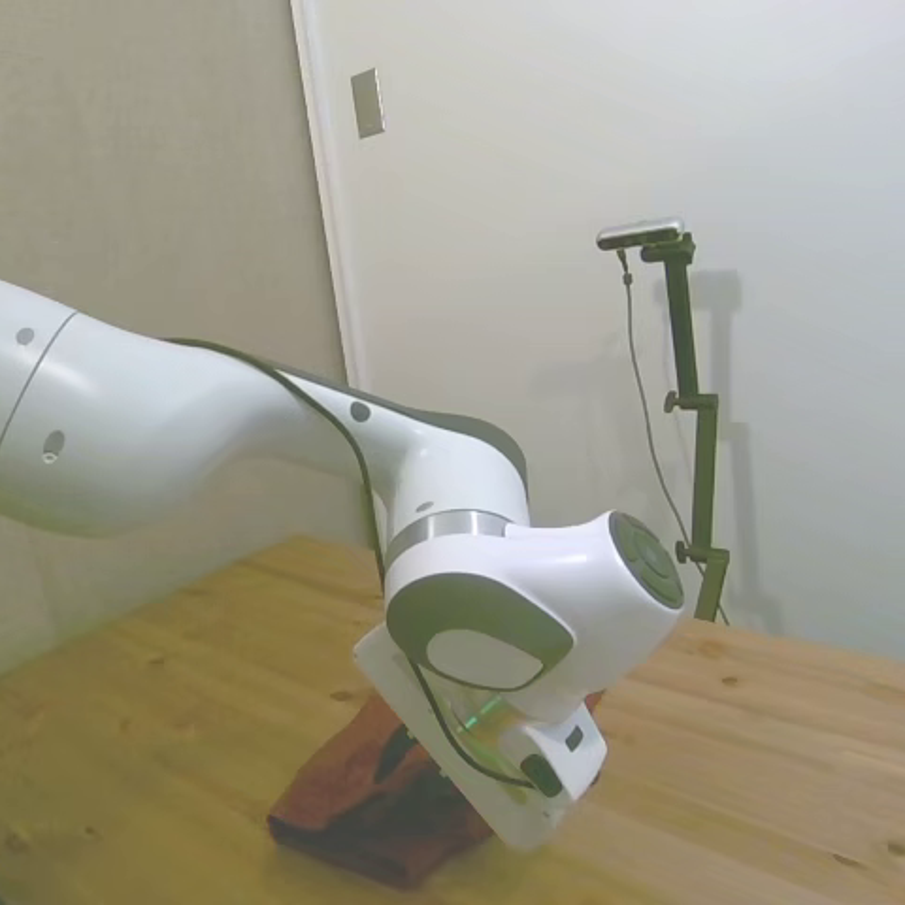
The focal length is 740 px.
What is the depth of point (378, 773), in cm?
62.4
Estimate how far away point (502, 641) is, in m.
0.411
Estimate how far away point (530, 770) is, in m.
0.496
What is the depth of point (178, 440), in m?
0.363
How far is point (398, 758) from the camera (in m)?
0.604
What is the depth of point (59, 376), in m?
0.334
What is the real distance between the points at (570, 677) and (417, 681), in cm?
14.8
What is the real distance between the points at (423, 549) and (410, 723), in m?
0.217
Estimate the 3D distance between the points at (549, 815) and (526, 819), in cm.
2.9
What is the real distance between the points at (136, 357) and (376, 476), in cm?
19.1
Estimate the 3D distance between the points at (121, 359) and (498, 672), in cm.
26.6
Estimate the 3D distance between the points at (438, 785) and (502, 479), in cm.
27.1
